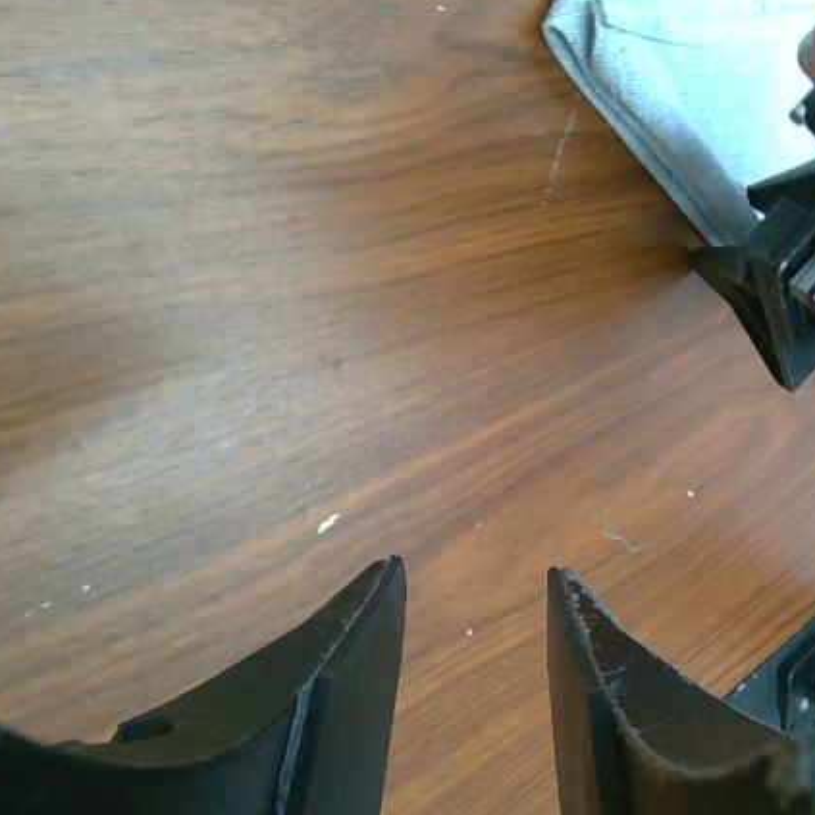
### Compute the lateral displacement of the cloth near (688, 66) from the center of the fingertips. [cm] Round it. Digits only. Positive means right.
+8

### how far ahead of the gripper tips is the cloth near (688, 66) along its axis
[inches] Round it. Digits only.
10

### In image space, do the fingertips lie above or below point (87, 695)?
above

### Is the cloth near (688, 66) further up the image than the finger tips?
yes

